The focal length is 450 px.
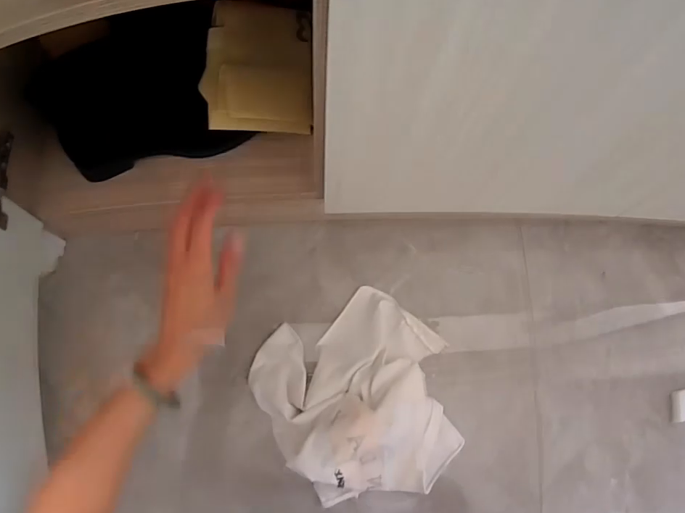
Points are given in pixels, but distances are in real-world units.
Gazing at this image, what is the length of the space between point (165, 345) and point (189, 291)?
5.3 cm

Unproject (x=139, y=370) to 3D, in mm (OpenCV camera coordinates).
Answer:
(-177, 96, 349)

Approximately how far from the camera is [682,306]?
0.590 m

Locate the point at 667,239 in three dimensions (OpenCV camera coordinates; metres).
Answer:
(0.551, -0.040, 0.615)

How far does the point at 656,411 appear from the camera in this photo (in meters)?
0.540

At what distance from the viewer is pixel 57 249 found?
0.555 metres

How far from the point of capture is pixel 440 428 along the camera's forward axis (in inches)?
20.40

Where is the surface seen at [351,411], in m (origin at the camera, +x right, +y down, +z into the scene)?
(0.009, 0.180, 0.496)

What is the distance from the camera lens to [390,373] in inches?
20.33

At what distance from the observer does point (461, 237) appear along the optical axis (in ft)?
1.980

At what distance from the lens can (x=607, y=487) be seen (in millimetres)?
500

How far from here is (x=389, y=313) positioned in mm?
554

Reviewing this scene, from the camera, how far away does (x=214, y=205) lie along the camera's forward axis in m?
0.408

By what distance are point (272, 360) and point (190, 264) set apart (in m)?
0.197

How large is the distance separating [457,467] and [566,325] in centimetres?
25.0

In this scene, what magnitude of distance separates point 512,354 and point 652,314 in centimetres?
27.2

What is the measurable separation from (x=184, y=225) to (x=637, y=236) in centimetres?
65.5
